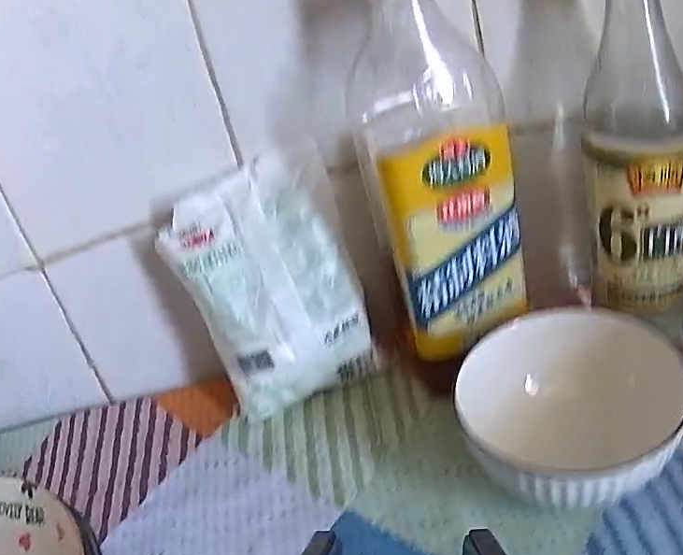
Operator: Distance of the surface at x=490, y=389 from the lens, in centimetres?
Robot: About 35.3 centimetres
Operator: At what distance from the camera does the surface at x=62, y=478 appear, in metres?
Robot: About 0.440 metres
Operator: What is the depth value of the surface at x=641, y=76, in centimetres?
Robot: About 33.5 centimetres
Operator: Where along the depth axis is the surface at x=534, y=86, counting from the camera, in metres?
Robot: About 0.399 metres
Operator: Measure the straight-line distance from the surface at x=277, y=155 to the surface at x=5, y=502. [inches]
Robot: About 10.5 inches
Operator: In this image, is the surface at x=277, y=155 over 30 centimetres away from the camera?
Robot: Yes
